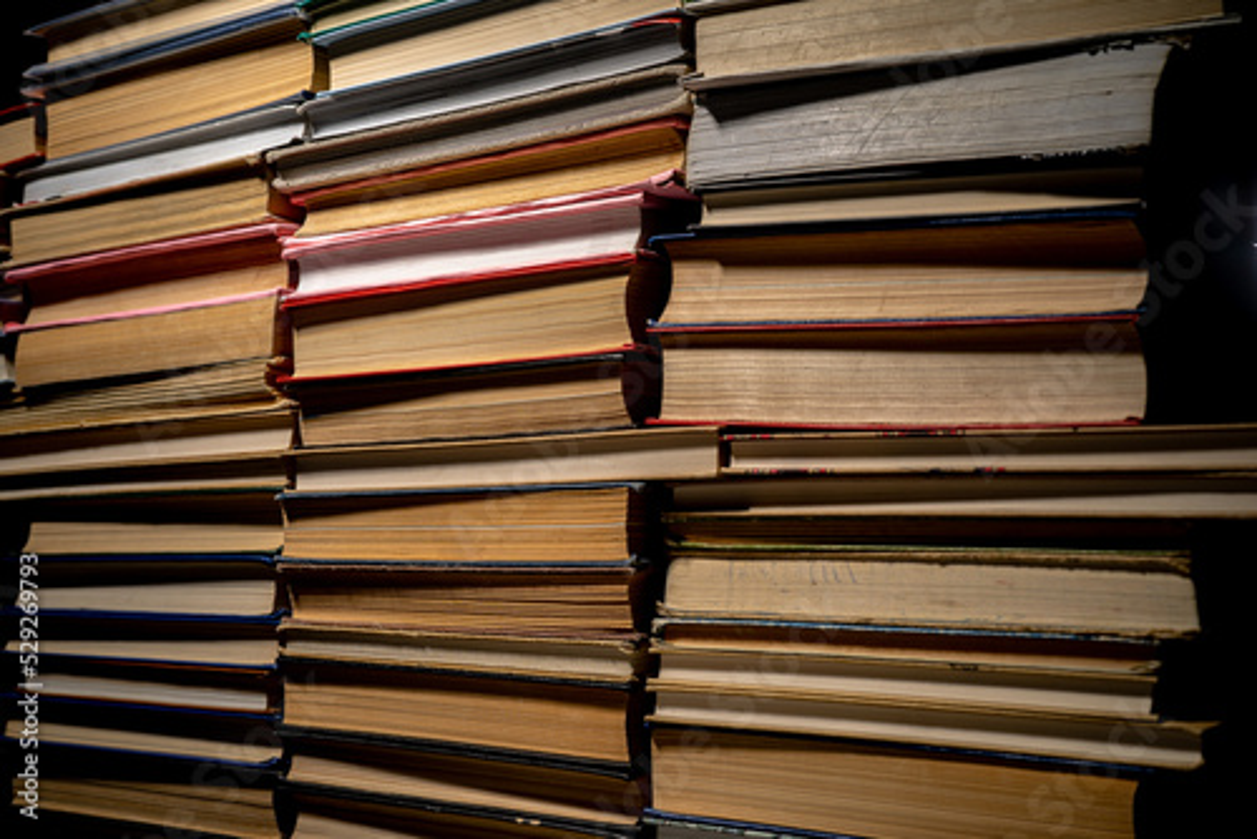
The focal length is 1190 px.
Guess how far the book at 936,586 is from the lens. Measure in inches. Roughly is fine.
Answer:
13 inches
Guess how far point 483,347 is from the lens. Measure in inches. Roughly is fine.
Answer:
15 inches
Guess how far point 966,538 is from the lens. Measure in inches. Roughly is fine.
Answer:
13 inches
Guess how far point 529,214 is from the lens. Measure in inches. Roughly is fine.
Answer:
14 inches
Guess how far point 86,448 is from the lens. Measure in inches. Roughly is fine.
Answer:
17 inches
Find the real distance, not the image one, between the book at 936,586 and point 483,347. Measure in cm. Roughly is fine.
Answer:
15 centimetres
